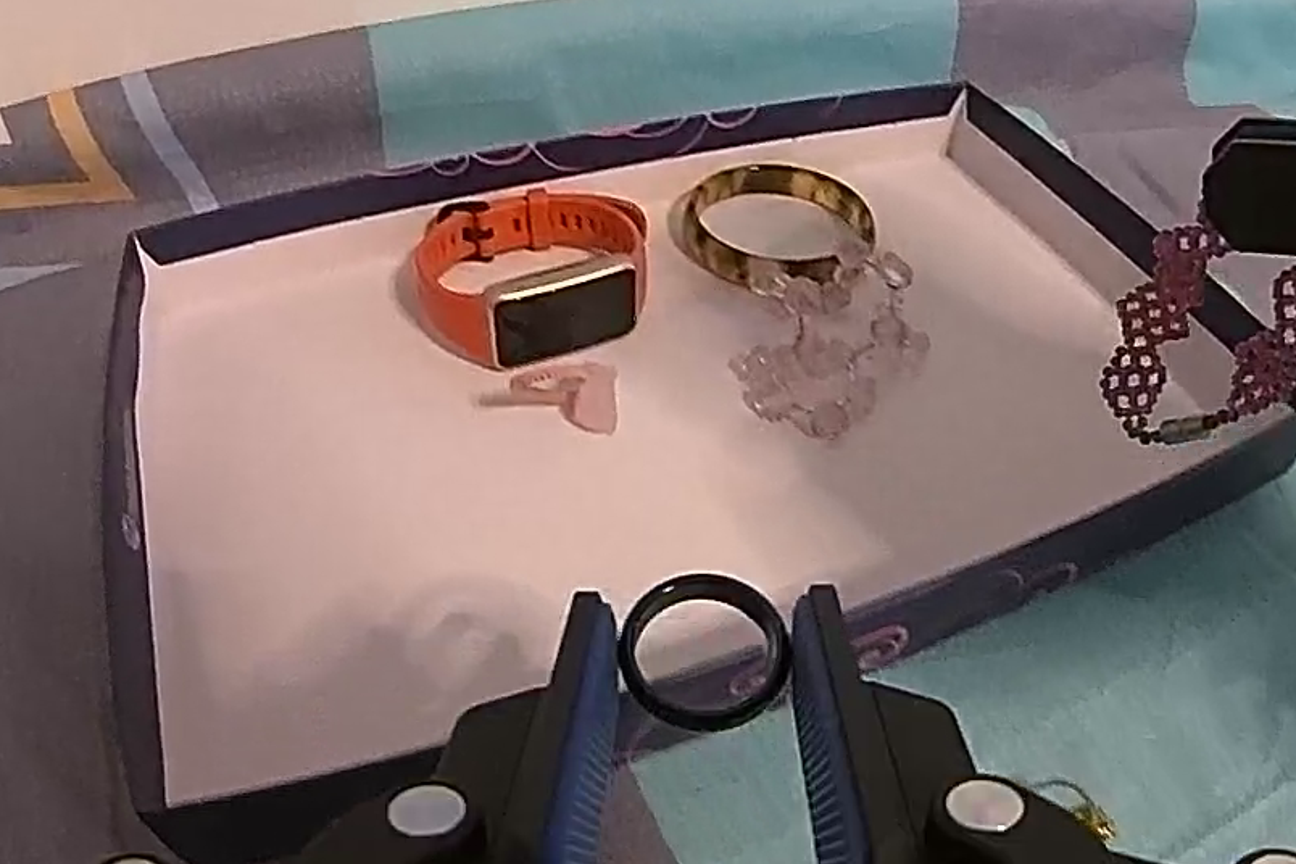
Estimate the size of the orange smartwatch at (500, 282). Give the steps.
Real size ≈ 6.2 cm
Endpoints: (418, 296), (644, 259)
Size in the image = sqrt((644 - 418)^2 + (296 - 259)^2) = 229 px
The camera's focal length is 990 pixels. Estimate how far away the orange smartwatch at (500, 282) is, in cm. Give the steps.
Distance = focal length * real size / size in the image = 990 * 6.2 / 229 = 26.8 cm
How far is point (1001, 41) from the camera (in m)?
0.433
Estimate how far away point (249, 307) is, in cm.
27.6
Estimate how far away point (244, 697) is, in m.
0.183
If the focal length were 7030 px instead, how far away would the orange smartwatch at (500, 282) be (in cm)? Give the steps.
Distance = focal length * real size / size in the image = 7030 * 6.2 / 229 = 190.3 cm
